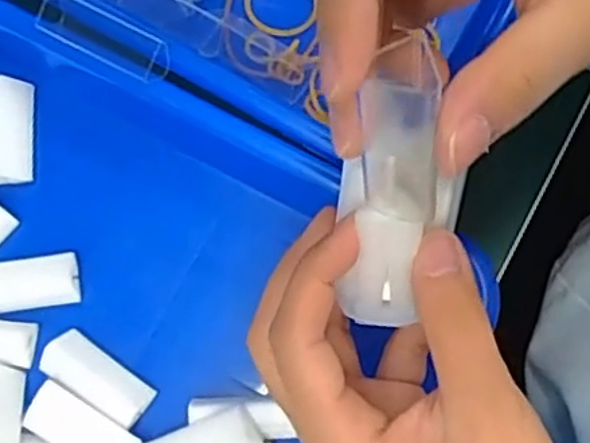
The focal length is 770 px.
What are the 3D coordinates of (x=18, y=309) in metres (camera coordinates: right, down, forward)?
(-0.116, 0.037, 0.327)

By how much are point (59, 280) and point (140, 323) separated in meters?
0.04

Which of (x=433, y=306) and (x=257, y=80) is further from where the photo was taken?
(x=257, y=80)

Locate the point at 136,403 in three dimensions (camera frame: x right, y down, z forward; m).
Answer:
(-0.064, 0.073, 0.313)

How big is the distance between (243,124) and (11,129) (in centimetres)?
10.4

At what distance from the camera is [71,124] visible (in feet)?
1.15

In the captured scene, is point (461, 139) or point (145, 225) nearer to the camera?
point (461, 139)

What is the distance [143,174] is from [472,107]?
20.0 cm

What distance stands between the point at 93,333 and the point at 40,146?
0.09 metres

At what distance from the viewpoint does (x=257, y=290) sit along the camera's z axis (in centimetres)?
33.1

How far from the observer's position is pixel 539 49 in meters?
0.18

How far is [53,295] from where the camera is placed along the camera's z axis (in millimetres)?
327

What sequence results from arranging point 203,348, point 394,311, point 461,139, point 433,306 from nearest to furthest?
point 461,139, point 433,306, point 394,311, point 203,348

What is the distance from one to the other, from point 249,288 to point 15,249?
0.333ft

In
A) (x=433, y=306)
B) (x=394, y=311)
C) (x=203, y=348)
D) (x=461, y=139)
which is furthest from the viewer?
(x=203, y=348)

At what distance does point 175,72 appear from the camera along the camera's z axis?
1.077ft

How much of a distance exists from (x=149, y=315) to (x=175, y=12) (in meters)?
0.14

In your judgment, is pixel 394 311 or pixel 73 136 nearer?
pixel 394 311

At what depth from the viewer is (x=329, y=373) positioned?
0.22 metres

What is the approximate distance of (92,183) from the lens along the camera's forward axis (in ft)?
1.14

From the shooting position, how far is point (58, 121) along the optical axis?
351 mm

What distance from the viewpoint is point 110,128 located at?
34.9 cm

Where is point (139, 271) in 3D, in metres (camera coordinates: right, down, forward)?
(-0.068, 0.022, 0.337)
